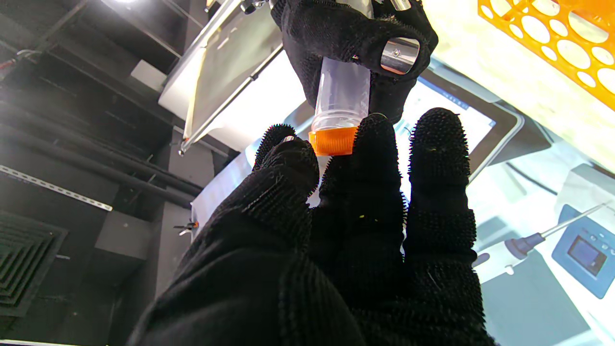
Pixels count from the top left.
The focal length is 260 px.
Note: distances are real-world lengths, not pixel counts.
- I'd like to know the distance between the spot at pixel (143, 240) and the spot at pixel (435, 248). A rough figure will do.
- 259 cm or so.
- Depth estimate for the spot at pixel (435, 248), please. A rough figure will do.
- It's about 11 cm away.
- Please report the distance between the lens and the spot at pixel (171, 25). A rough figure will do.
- Roughly 388 cm.
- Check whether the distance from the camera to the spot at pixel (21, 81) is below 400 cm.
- yep
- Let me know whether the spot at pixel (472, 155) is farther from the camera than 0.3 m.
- yep
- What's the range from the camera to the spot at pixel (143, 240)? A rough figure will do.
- It's roughly 220 cm from the lens.
